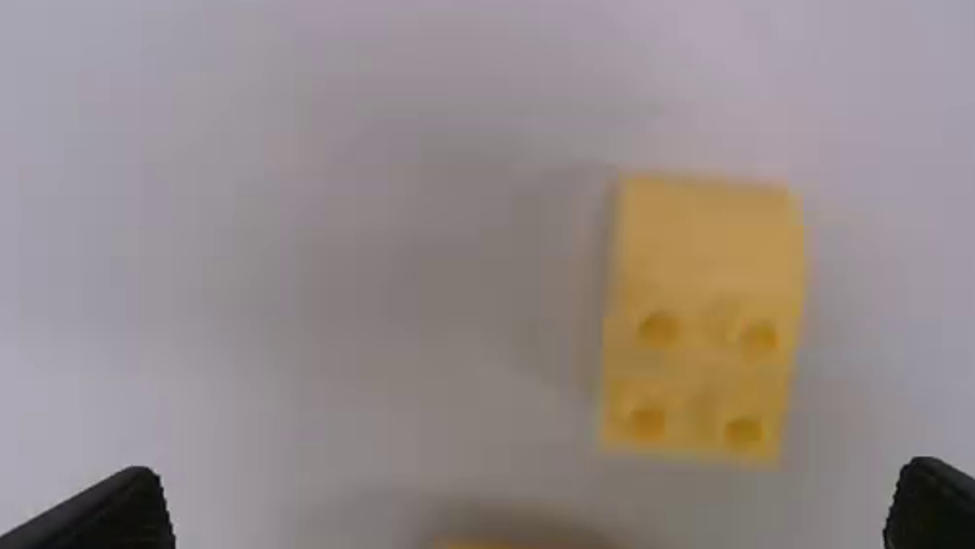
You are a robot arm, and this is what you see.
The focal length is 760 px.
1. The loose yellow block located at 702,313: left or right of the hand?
right
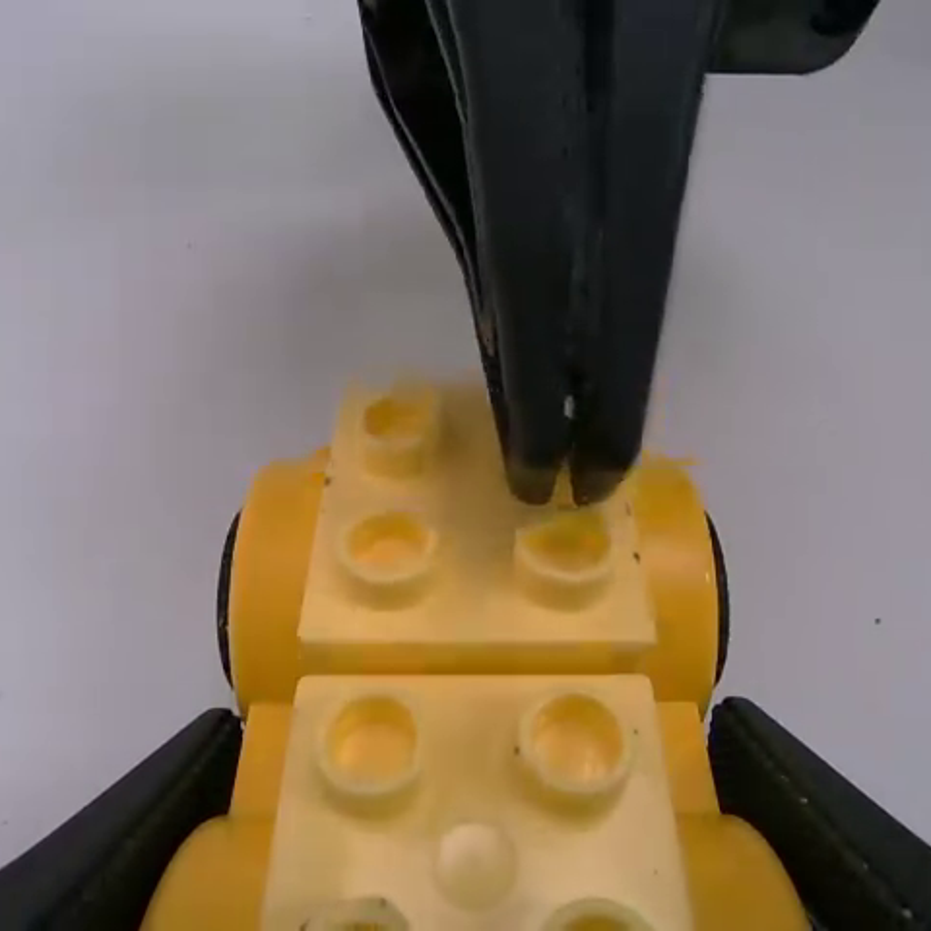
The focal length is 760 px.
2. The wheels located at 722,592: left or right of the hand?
right
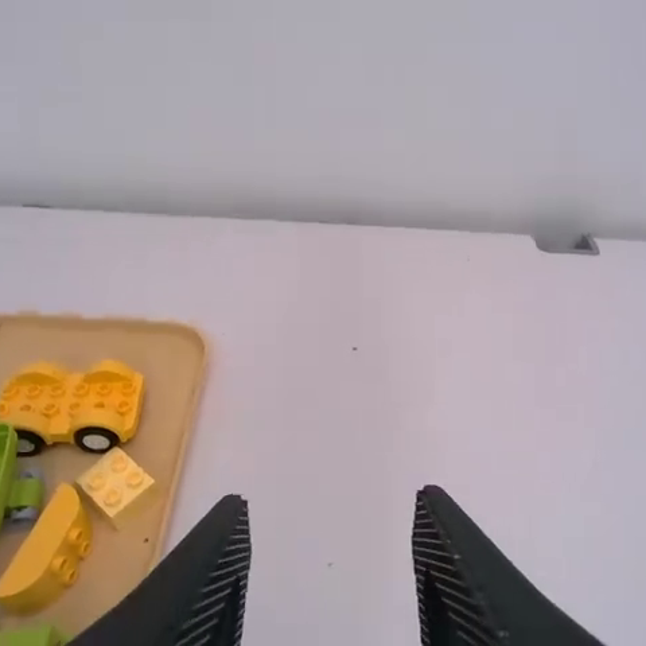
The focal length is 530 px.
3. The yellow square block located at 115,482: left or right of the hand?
left
